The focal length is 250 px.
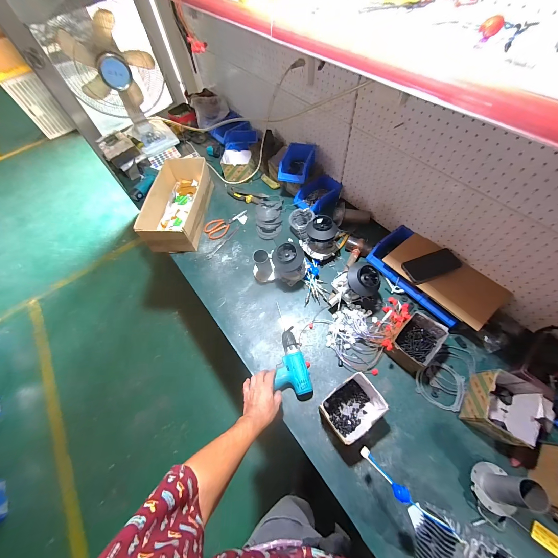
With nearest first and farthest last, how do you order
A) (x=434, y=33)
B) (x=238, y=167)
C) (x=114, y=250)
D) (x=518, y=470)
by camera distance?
(x=434, y=33), (x=518, y=470), (x=238, y=167), (x=114, y=250)

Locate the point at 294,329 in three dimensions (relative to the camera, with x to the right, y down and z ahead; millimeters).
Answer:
(53, 170, 830)

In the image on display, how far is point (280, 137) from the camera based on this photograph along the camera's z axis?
1193 millimetres

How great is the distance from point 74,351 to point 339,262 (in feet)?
5.75

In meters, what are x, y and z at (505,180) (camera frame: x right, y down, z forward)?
(0.536, -0.233, 0.584)

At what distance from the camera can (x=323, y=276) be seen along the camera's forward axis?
924 mm

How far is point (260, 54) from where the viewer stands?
134.8 cm

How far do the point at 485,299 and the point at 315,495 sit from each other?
1.05 m

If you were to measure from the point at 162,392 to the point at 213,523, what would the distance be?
0.69 m

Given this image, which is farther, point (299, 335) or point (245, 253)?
point (245, 253)

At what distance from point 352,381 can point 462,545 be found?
355 mm

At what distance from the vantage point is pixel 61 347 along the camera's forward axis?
5.230 feet

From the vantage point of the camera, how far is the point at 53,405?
1433 millimetres

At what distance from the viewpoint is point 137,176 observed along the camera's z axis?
1309mm

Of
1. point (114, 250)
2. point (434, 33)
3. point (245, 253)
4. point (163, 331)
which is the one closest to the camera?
point (434, 33)

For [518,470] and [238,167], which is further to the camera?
[238,167]

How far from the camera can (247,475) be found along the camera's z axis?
112.3cm

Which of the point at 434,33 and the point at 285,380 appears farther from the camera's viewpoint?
the point at 285,380

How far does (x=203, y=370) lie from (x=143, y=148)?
130.8cm

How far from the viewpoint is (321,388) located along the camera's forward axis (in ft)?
2.41

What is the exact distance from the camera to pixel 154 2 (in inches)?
55.82

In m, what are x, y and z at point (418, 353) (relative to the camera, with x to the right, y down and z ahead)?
(0.407, 0.219, 0.719)

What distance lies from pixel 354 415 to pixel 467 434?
294 millimetres
